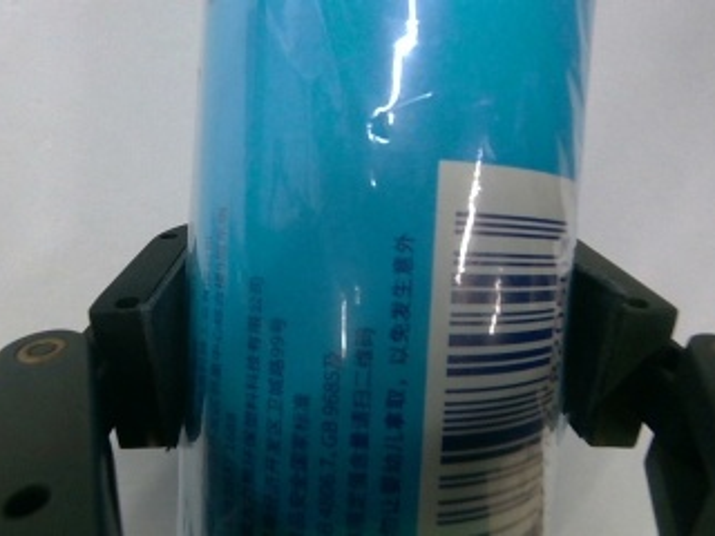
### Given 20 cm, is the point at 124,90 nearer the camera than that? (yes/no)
Yes

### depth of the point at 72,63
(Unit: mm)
105 mm

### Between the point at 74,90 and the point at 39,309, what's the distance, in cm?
5 cm

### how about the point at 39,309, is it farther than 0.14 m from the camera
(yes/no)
No

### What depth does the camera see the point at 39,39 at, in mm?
104 mm

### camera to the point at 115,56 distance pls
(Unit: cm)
11 cm

